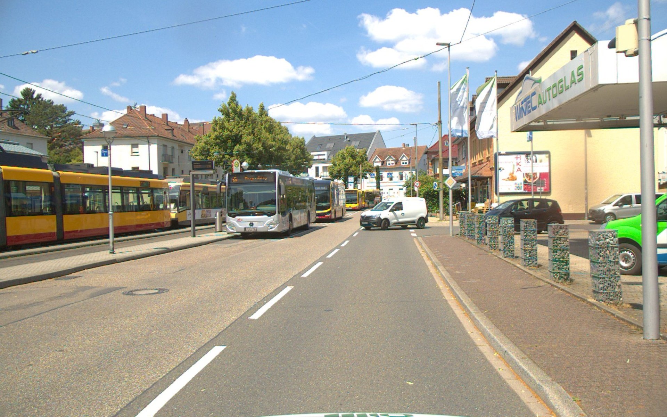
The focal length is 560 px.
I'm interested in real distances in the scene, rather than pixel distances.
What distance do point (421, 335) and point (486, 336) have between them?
2.48 ft

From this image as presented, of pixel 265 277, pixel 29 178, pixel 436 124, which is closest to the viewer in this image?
pixel 265 277

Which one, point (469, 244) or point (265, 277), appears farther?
point (469, 244)

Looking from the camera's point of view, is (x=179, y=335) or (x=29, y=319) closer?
(x=179, y=335)

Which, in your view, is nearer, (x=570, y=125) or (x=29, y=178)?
(x=570, y=125)

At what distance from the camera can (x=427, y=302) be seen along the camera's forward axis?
8.80 metres

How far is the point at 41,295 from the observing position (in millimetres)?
9646

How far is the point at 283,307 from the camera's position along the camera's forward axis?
8259mm

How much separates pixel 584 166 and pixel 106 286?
118 feet

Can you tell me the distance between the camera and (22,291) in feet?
34.3

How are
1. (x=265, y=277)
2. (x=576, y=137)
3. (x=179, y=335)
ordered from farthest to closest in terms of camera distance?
(x=576, y=137), (x=265, y=277), (x=179, y=335)

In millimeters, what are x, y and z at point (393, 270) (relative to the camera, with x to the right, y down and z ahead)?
(1254, 1441, 12929)

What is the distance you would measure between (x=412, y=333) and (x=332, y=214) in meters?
38.3

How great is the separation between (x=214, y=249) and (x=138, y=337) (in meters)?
12.8

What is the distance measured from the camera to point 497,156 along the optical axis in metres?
39.6

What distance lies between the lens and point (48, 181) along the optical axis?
2249 cm

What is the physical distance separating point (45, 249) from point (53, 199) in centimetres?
347

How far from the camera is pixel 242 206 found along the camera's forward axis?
26.2 metres

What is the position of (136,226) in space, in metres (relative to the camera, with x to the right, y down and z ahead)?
(-10.73, 1.10, 29.72)

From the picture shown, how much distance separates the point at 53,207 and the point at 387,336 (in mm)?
20292

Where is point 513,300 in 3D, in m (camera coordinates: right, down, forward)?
(2.57, 1.34, 8.26)

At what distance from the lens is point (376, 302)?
341 inches

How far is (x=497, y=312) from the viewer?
7.46 metres
